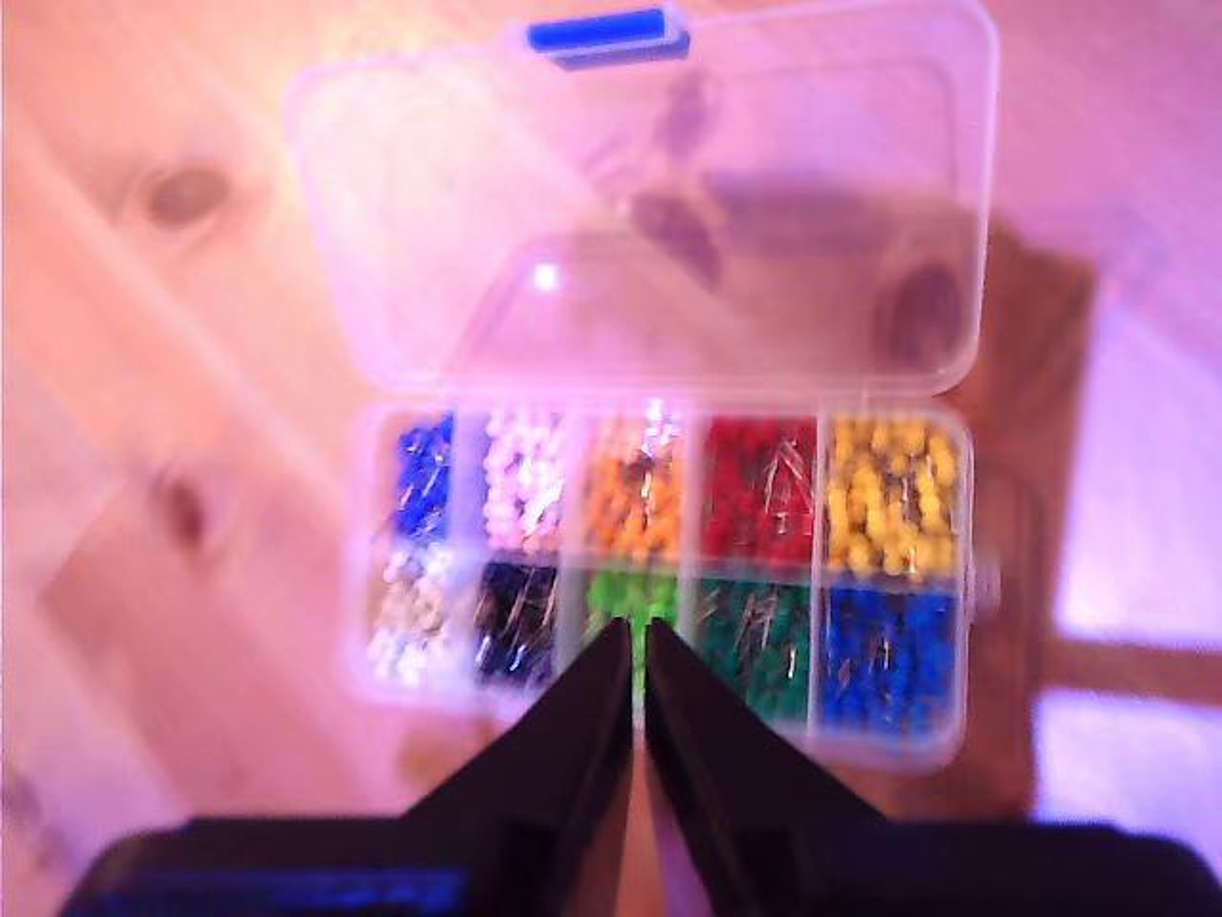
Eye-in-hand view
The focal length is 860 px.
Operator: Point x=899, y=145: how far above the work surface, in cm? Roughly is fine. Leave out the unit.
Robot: 0
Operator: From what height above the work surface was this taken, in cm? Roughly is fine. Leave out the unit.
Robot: 18
